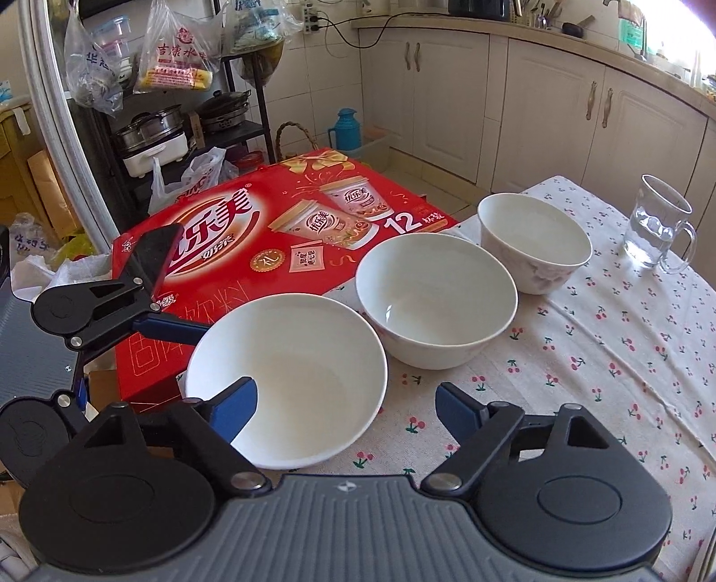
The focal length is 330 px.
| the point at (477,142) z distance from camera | 117.3 centimetres |
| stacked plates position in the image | not visible |
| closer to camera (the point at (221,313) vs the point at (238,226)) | the point at (221,313) |
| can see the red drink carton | yep |
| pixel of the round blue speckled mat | not in view |
